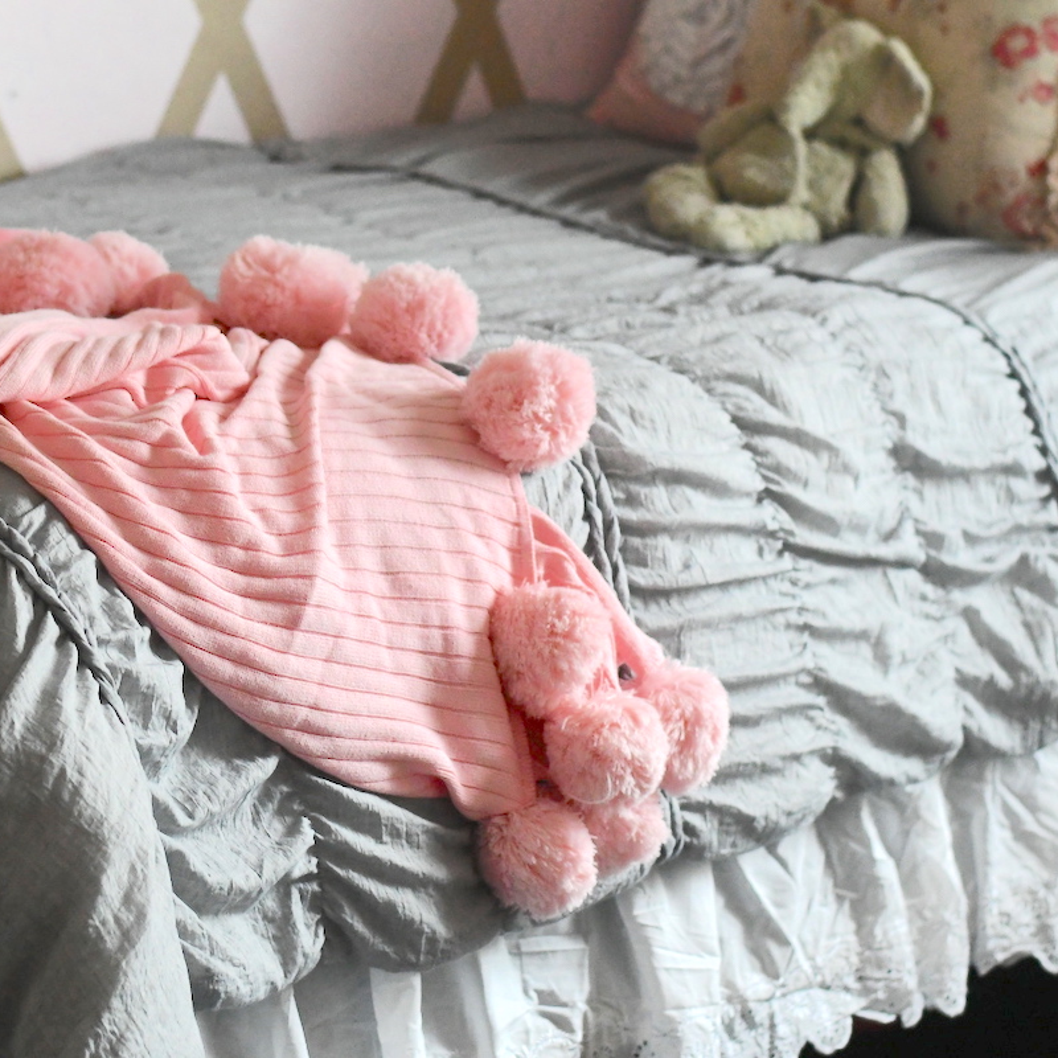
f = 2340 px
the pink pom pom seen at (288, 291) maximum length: 0.1 m
